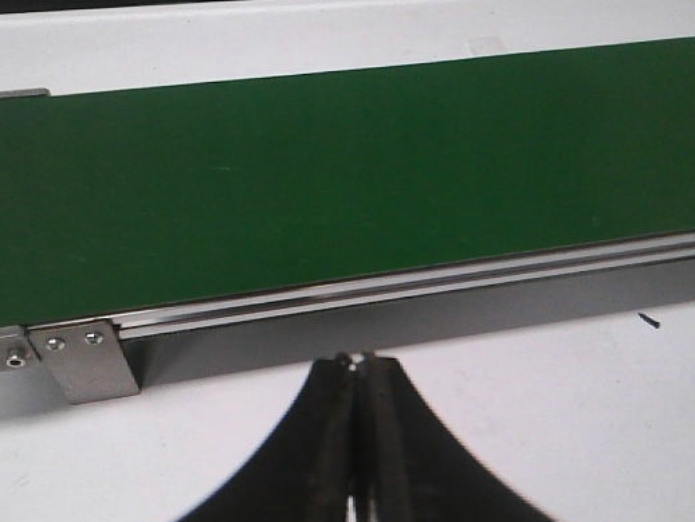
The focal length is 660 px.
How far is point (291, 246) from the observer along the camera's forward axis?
0.310m

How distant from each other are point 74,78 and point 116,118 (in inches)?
5.91

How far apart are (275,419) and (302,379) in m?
0.026

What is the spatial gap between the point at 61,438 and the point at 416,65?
281 mm

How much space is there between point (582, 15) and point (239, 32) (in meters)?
0.288

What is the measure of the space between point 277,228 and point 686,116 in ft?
0.806

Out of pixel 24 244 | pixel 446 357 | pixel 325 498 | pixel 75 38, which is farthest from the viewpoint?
pixel 75 38

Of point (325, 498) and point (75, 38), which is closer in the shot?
point (325, 498)

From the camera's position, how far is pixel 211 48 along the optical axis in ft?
1.661

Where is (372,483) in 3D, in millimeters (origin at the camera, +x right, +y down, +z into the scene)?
(3, 28, 82)

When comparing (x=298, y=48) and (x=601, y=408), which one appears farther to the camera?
(x=298, y=48)

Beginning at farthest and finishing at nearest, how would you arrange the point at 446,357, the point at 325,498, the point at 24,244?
the point at 446,357
the point at 24,244
the point at 325,498

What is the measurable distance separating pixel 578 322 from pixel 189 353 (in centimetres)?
21.7

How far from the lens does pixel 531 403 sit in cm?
34.3

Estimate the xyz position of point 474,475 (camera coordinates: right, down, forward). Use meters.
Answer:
(0.015, 0.025, 0.078)

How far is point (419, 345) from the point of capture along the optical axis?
361mm

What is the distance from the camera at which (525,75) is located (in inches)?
15.52

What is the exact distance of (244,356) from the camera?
354 millimetres

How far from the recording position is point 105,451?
32.0 cm

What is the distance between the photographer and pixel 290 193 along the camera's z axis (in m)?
0.331

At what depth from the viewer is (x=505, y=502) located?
7.2cm

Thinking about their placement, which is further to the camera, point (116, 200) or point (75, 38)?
point (75, 38)

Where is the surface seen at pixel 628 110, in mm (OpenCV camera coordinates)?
(162, -87, 379)
